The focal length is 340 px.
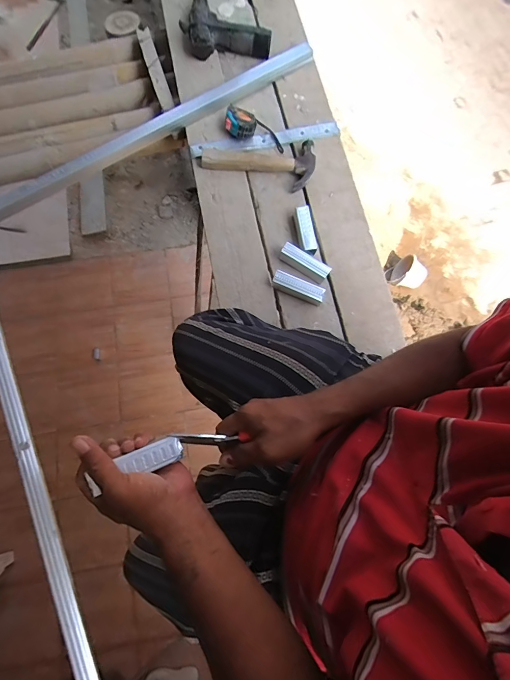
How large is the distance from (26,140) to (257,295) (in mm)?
749

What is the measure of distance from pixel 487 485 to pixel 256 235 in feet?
2.025

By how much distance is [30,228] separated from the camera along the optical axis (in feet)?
7.556

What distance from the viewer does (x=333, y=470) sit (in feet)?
1.194

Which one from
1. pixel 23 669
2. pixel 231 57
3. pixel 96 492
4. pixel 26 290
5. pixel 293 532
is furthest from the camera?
pixel 26 290

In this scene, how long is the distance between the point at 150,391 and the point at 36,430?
675 mm

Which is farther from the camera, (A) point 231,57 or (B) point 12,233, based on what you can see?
(B) point 12,233

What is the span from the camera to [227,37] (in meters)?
0.824

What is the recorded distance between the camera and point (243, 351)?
55.0cm

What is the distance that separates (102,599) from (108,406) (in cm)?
103.5

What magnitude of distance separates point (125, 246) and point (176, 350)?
2048 millimetres

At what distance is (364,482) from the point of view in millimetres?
342

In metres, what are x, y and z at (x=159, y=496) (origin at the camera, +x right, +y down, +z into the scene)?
(-0.100, 0.164, 0.349)

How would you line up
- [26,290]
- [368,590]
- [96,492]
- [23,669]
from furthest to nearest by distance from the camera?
[26,290] > [23,669] > [96,492] > [368,590]

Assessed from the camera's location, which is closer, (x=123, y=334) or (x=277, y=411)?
(x=277, y=411)

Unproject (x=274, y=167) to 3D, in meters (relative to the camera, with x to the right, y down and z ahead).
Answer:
(0.043, -0.385, 0.761)

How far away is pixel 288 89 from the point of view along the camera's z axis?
826 mm

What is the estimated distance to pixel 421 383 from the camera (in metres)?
0.389

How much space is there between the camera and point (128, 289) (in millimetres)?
2296

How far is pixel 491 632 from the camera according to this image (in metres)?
0.178

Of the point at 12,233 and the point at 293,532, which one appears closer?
the point at 293,532

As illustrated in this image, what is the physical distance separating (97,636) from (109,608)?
0.122 m

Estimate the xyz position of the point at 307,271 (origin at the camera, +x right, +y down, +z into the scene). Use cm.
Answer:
(10.7, -13.9, 69.0)
